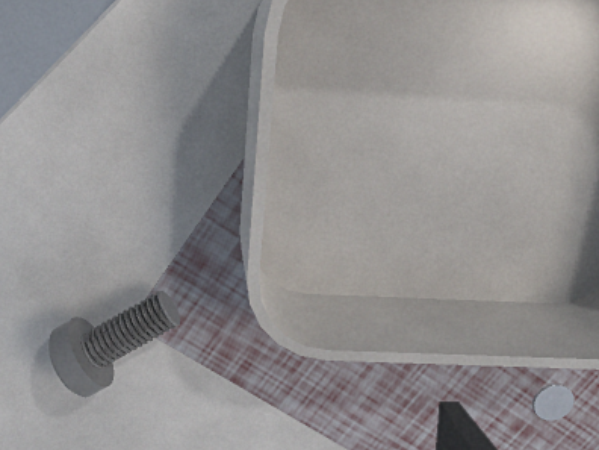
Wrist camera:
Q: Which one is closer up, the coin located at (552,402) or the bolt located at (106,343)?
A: The bolt
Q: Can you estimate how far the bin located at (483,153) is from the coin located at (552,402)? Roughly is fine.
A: About 153 millimetres
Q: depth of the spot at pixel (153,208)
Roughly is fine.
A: About 291 millimetres
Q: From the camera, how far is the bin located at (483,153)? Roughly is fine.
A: About 304 millimetres
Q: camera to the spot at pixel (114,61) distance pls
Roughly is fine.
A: About 267 millimetres
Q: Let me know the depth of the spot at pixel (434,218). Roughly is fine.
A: About 311 millimetres
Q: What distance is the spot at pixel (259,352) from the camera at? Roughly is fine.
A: About 324 millimetres
